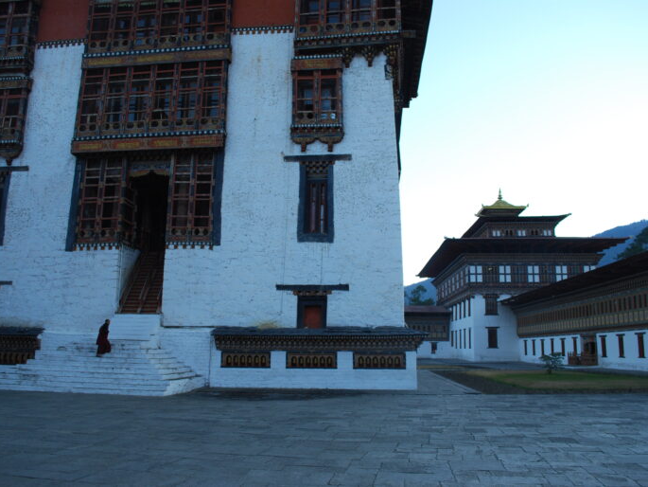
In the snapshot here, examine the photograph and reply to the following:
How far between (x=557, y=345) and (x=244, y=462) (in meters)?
34.9

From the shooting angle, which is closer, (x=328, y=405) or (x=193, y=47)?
(x=328, y=405)

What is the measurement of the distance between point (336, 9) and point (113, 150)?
30.1ft

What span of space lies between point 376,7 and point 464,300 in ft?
117

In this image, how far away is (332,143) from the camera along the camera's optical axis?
1704 cm

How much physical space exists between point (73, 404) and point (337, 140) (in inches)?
429

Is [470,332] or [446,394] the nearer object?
[446,394]

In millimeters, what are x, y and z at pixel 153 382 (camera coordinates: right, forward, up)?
(-4559, 13617, -3711)

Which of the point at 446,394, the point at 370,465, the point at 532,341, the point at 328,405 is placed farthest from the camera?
the point at 532,341

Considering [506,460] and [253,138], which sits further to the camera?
[253,138]

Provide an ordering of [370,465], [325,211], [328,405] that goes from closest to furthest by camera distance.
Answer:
[370,465], [328,405], [325,211]

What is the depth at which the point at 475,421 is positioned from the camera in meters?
9.14

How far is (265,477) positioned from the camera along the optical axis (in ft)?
17.2

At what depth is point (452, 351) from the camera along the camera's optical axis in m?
55.0

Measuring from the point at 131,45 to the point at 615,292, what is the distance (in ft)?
86.2

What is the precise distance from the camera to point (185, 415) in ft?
31.5

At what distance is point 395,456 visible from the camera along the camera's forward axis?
20.6 feet

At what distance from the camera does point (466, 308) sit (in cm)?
4740

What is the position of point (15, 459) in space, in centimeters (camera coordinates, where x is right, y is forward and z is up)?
(-350, 575, -246)

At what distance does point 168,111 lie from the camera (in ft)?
58.3

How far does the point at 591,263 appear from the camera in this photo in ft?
144

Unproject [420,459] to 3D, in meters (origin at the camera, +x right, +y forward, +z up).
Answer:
(1.14, 6.08, -2.56)

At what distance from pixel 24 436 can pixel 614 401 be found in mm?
12390
